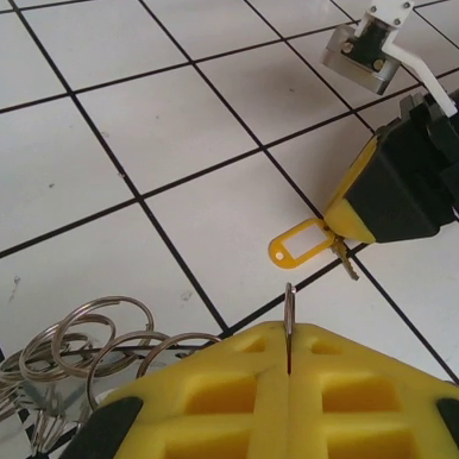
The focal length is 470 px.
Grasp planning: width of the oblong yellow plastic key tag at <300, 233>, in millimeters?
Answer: approx. 23 millimeters
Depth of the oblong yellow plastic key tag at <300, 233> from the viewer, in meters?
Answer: approx. 0.310 meters
